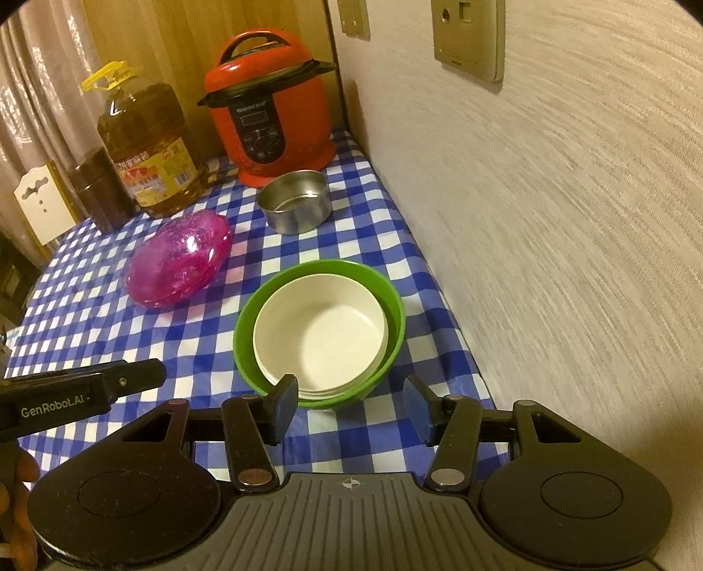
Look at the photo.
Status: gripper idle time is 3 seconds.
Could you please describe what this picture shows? A gripper faces a table beside a pale textured wall, on which there are bowls, a pink dish, a metal bowl, a large bottle, a dark canister and an electric cooker.
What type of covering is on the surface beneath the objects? A blue and white checked tablecloth.
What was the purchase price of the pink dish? The photo cannot tell its price.
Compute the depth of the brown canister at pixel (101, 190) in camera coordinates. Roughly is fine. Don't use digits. Fifty-five centimetres
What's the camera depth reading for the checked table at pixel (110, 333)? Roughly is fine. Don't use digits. Forty-two centimetres
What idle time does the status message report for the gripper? 3 seconds.
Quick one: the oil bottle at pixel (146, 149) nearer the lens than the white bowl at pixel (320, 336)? No
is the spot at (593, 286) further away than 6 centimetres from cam Yes
